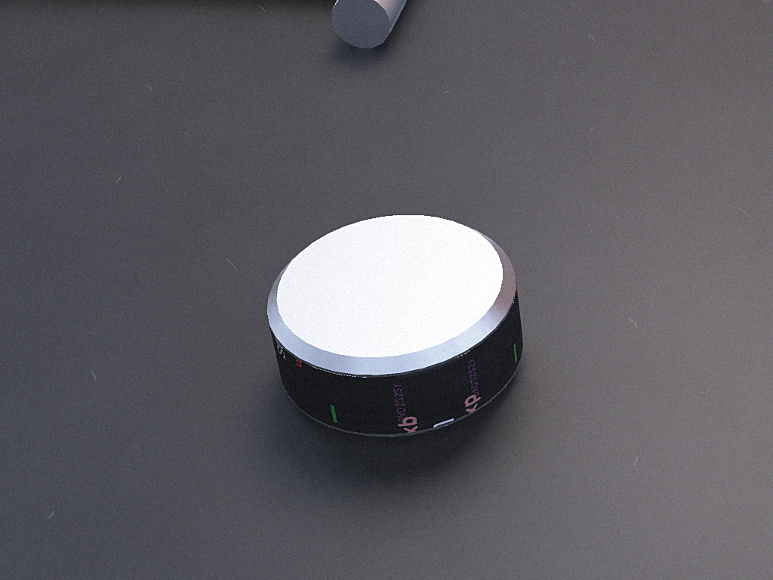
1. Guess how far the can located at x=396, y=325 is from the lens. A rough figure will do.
Close to 64 cm.
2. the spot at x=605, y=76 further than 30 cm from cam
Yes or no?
Yes.
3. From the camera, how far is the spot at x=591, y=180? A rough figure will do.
Around 75 cm.
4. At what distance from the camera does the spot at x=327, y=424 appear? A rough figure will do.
Estimated at 65 cm.
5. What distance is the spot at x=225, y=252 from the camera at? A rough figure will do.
Roughly 74 cm.
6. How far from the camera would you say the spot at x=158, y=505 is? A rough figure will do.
About 64 cm from the camera.
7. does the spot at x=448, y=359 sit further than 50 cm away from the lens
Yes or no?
Yes.
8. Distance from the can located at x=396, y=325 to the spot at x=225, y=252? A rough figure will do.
They're about 13 cm apart.
